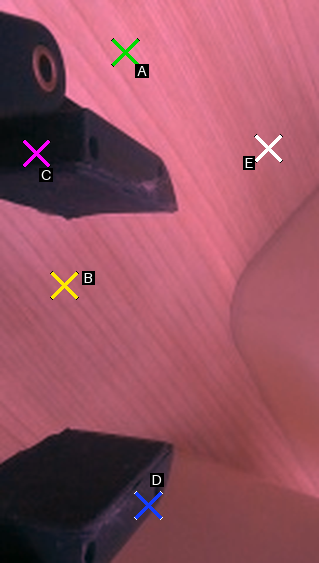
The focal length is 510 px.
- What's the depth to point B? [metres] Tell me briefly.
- Point B appears at a camera distance of 0.167 metres.
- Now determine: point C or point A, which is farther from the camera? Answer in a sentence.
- Seen from the camera, of point C and point A the further one is point A.
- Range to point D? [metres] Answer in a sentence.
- The distance between the lens and point D is 0.092 metres.
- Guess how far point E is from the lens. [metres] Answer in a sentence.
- From the look of it, point E is 0.222 metres from the camera.
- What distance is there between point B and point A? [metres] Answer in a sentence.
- As the crow flies, point B to point A is 0.084 metres.
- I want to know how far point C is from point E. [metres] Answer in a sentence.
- The real-world distance between point C and point E is approximately 0.165 metres.
